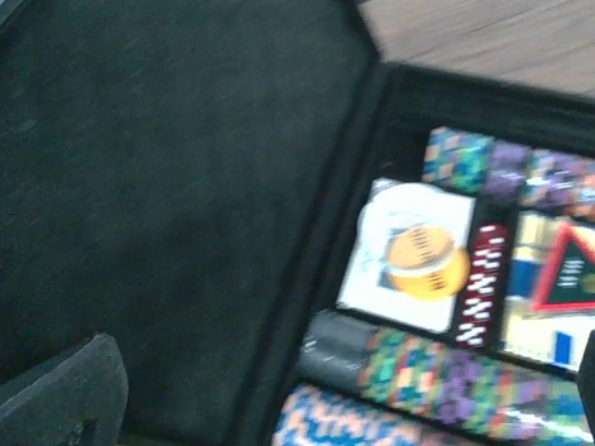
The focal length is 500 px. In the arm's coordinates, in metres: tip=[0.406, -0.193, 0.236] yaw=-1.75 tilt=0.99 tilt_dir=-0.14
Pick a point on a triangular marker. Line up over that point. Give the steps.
Triangular marker: at (576, 282)
Where the gripper would land: (374, 440)
Error right in the picture ≈ 0.119 m
Error up in the picture ≈ 0.079 m
Picture right, in the arm's axes = (cos(yaw), sin(yaw)) = (cos(-1.75), sin(-1.75)) = (-0.178, -0.984)
Picture up, in the arm's axes = (-sin(yaw), cos(yaw)) = (0.984, -0.178)
Move = error right × picture right + error up × picture up = 0.119 × (-0.178, -0.984) + 0.079 × (0.984, -0.178) = (0.057, -0.131) m
Target = tip + move = (0.406, -0.193) + (0.057, -0.131) = (0.463, -0.324) m
Distance to move = √(0.057² + (-0.131)²) = 0.143 m
Lined up already (within 0.02 m)? 0.143 ≥ 0.02, so no
